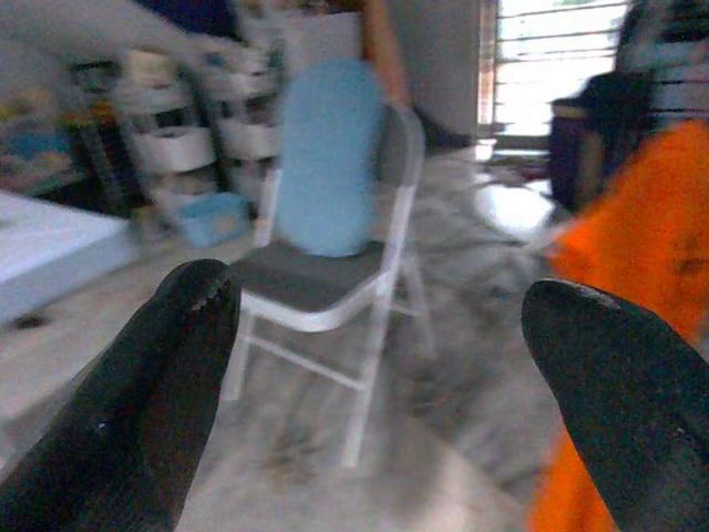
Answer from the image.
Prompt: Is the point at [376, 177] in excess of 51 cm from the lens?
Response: Yes

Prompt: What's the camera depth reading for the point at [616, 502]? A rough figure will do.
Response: Approx. 7 cm

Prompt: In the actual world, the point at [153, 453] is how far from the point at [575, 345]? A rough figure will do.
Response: Approx. 7 cm

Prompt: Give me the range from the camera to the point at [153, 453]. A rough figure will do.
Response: Approx. 6 cm

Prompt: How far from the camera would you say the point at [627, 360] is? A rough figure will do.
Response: Approx. 7 cm

